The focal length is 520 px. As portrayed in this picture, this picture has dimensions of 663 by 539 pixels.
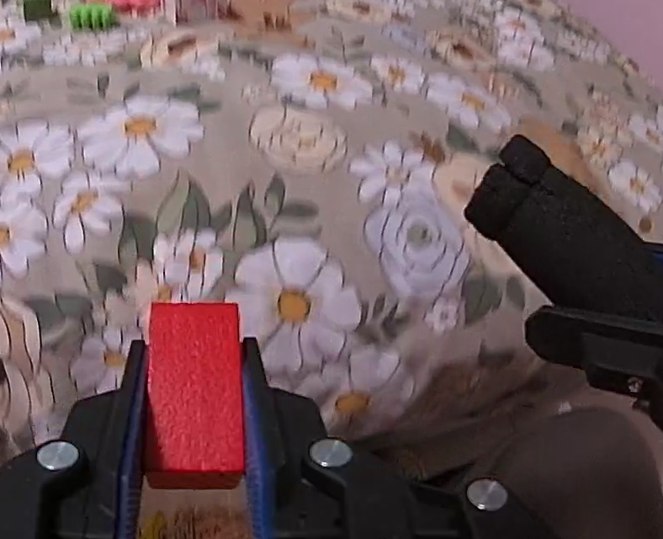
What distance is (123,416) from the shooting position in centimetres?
8.5

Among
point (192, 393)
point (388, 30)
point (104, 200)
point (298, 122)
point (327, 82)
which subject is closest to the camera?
point (192, 393)

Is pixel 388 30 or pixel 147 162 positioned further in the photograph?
pixel 388 30

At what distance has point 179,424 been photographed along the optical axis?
0.096 meters

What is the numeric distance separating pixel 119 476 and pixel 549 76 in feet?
1.893

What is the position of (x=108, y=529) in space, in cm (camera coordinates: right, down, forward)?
(-3.0, 3.9, 6.4)

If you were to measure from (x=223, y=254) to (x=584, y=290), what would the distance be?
19.8cm

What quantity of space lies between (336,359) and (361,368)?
0.69 inches

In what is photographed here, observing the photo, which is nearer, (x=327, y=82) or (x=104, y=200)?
(x=104, y=200)

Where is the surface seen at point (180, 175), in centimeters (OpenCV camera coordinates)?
(-8.9, -5.6, 29.5)

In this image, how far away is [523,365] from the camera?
0.351 meters

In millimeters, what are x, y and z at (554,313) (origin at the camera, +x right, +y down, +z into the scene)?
(64, 13, 137)

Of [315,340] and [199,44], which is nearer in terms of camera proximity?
[315,340]

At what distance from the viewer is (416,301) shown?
0.305 meters

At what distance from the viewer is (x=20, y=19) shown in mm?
411

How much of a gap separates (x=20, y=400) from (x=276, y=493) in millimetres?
233

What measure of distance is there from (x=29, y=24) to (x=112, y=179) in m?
0.282

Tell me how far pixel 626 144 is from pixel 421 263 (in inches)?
12.29

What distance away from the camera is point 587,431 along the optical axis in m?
0.388

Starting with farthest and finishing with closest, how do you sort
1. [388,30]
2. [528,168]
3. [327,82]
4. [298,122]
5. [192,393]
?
[388,30], [327,82], [298,122], [528,168], [192,393]

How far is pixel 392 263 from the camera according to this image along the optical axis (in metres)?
0.306

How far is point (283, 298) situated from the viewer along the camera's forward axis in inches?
11.15

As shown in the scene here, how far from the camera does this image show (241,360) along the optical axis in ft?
0.355
